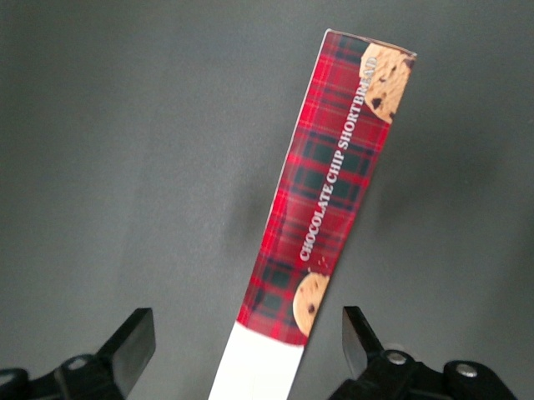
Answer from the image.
Question: From the wrist camera, does the box at [334, 187] show up left or right of the gripper?
Answer: right

Question: how far ahead of the gripper tips is the box at [334, 187] along its axis
Answer: 28 mm

